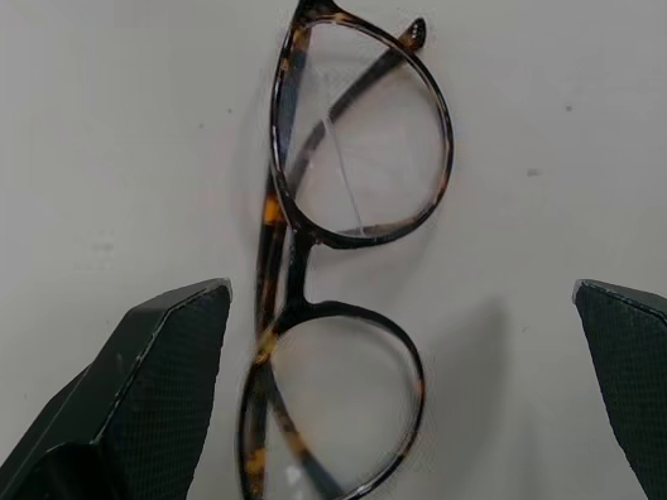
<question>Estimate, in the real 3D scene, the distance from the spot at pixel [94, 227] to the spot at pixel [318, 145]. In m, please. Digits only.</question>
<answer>0.061</answer>
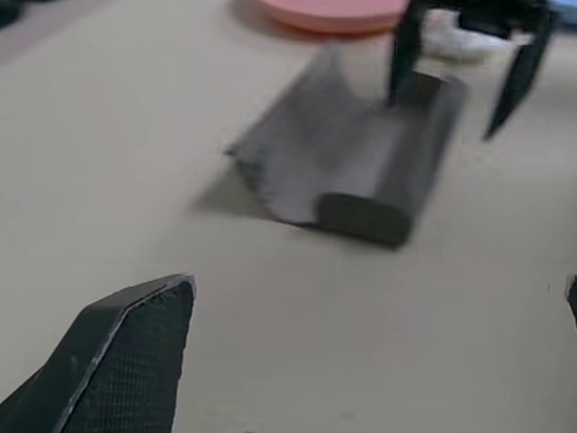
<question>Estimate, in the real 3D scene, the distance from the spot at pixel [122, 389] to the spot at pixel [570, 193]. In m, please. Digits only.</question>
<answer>0.310</answer>
